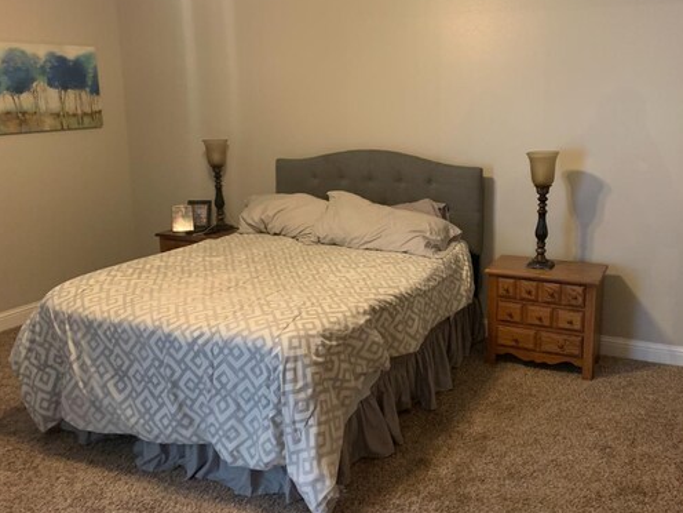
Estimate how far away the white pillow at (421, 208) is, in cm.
382.8
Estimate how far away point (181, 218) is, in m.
4.410
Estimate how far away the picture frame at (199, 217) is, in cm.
452.0
